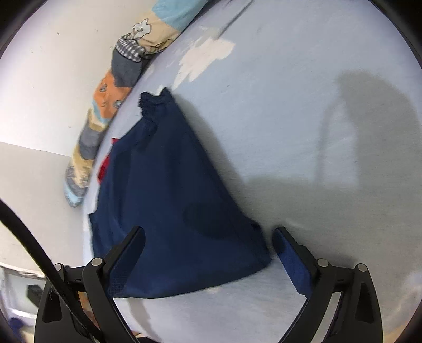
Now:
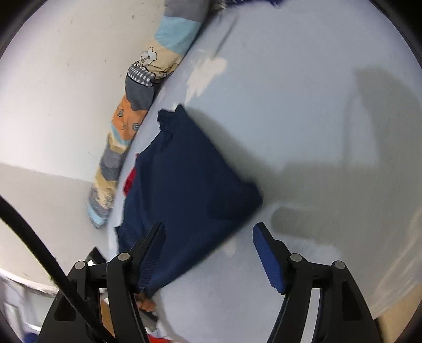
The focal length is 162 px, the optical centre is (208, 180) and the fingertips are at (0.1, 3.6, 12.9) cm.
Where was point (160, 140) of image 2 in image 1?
[141, 129]
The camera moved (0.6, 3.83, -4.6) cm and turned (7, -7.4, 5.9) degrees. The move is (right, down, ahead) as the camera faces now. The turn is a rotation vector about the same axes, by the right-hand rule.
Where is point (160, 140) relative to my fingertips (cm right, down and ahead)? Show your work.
Match in image 1: (141, 129)
Lens distortion: too large to triangulate
Depth ≈ 32.8 cm
Right of the camera ≈ -10.1 cm
Down from the camera ≈ -8.5 cm
From the fingertips = (right, down, depth) - fingertips = (-10.1, -8.5, 32.8) - (0.1, 3.6, 12.9) = (-10.2, -12.1, 19.9) cm
If I closed now, would that point be between the fingertips? no
